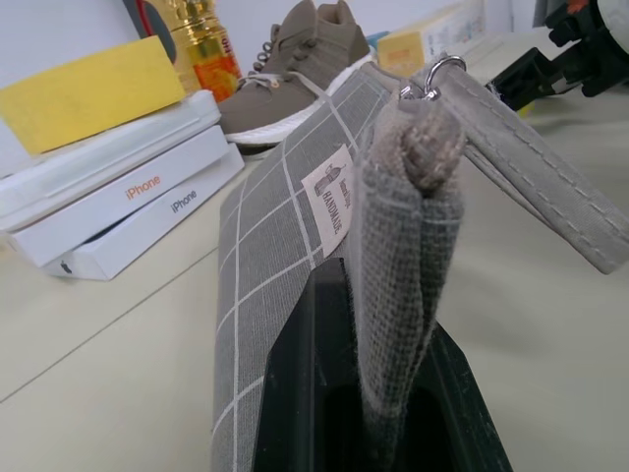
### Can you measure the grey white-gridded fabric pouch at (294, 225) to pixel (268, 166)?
About 2.5 inches

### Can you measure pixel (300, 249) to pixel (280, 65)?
About 13.3 inches

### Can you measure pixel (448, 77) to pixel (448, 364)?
About 2.3 inches

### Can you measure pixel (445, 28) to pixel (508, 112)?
About 19.4 inches

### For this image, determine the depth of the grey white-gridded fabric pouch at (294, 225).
About 5.8 inches

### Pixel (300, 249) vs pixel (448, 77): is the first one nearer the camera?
No

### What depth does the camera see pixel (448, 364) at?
About 2.5 inches

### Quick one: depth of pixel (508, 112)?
About 3.1 inches

